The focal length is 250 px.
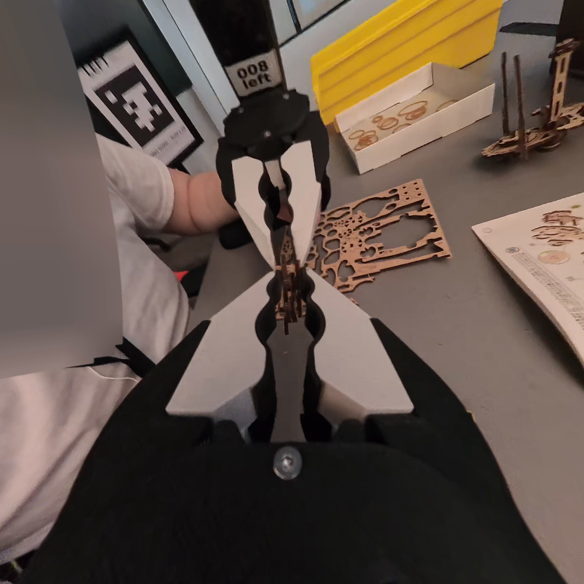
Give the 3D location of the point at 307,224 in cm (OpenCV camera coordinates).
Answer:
(1.1, -4.7, 17.1)

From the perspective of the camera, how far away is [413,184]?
0.945ft

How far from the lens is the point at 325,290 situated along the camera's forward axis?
0.112 m

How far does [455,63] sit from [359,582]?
0.625 meters

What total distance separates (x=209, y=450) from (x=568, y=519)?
16.8 centimetres

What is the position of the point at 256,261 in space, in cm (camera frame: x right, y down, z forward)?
(-5.1, -4.3, 35.0)

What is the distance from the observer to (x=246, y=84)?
198 millimetres

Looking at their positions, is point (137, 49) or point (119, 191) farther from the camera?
point (137, 49)

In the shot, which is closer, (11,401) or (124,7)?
(11,401)

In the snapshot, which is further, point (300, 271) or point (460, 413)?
point (300, 271)

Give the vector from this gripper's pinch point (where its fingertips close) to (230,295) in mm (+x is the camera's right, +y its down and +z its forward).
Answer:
(-81, 18, 176)

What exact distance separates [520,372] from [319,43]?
296.2 centimetres

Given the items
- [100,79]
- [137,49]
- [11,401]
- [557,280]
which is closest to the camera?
[557,280]

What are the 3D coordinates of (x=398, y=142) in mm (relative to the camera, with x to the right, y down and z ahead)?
(142, -200, 327)

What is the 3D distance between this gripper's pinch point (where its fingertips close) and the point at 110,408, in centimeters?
23.4

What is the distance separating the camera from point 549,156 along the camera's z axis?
232 mm

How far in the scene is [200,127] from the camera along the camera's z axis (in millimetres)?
2397

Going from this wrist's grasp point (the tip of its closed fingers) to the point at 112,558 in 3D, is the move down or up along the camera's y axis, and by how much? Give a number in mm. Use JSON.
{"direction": "down", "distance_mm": 56}

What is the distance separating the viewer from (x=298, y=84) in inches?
91.80

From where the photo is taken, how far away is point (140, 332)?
0.291m

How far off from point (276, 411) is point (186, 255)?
7.473ft

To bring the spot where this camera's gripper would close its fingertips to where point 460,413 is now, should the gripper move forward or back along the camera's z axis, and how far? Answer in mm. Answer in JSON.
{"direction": "back", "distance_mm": 90}

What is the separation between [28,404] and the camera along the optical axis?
19.5cm

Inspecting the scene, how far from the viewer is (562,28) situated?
0.270 metres

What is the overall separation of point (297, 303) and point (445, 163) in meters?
0.279

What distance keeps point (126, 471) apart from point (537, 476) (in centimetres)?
18.0

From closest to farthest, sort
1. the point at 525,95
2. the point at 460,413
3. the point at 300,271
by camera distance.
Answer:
the point at 460,413 < the point at 300,271 < the point at 525,95
